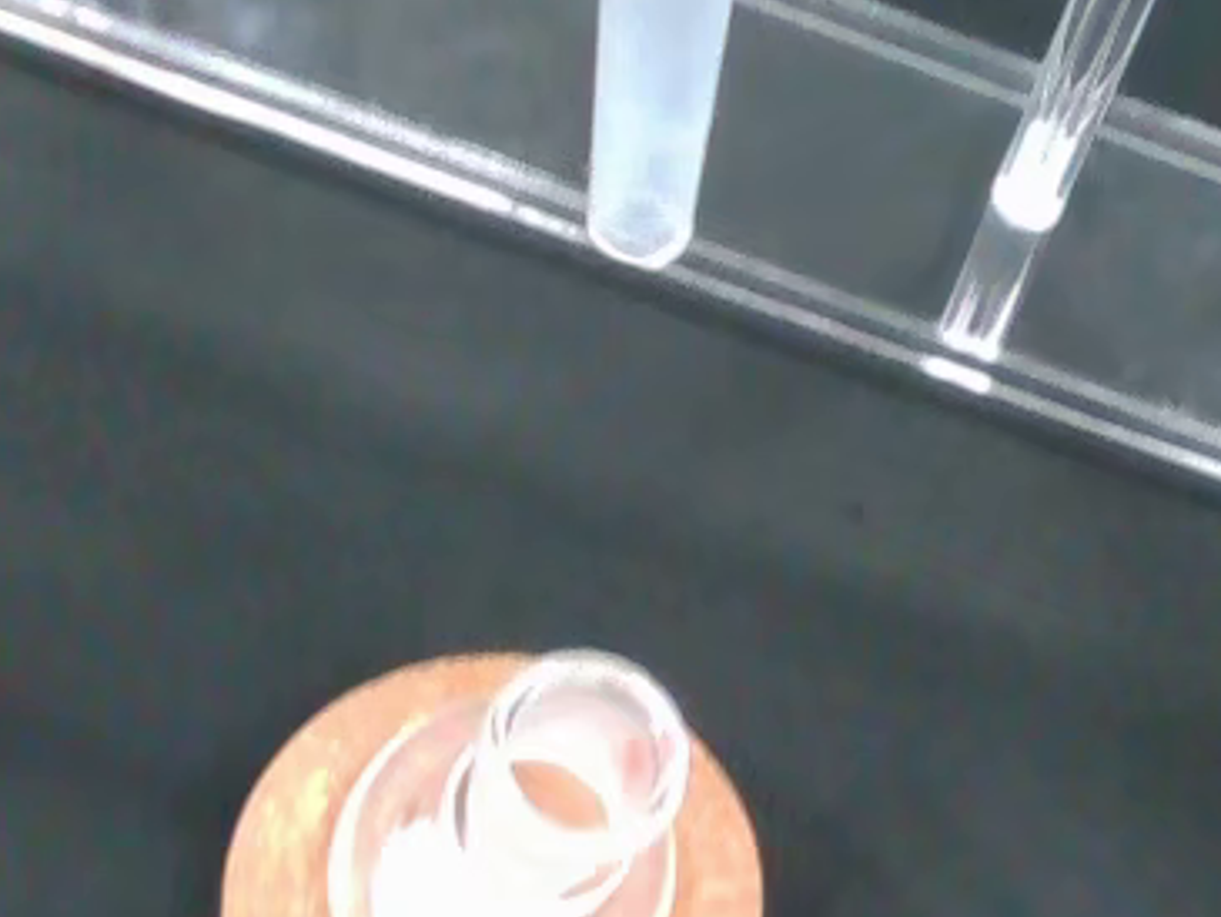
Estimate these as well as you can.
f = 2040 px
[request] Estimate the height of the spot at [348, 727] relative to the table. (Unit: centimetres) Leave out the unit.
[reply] 3.8
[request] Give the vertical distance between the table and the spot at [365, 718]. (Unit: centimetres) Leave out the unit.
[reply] 3.8
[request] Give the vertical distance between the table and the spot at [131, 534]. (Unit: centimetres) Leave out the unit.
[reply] 0.0
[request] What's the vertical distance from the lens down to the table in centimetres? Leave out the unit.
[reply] 30.9
